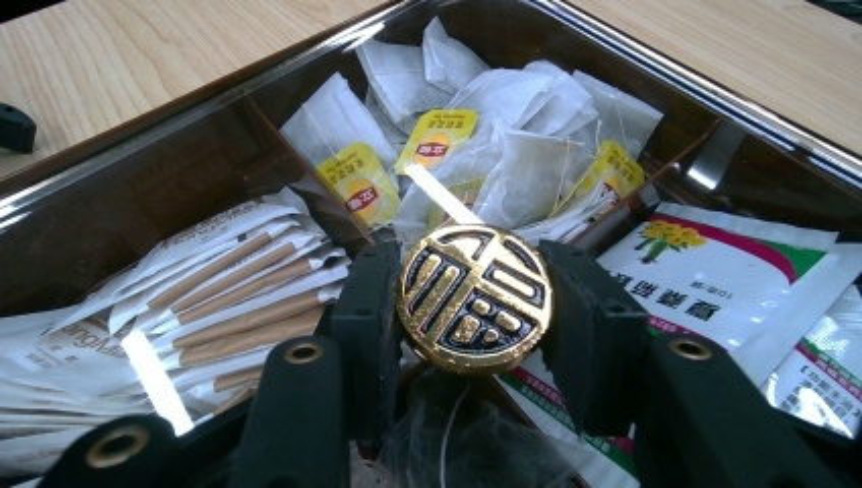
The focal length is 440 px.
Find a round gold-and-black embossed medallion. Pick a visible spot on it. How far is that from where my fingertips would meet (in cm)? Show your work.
Where the fingertips would meet: at (465, 269), depth ≈ 11.2 cm
Round gold-and-black embossed medallion: at (474, 283), depth ≈ 9.1 cm
Ahead = object depth − fingertip depth = 9.1 − 11.2 = -2.1 cm
Right of the fingertips ≈ 0.0 cm
Down from the fingertips ≈ 0.2 cm
Total distance = √(ahead² + right² + down²) = √((-2.1)² + 0.0² + 0.2²) = 2.1 cm
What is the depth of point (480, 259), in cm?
9.3
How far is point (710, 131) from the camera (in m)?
0.159
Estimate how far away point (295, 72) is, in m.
0.175
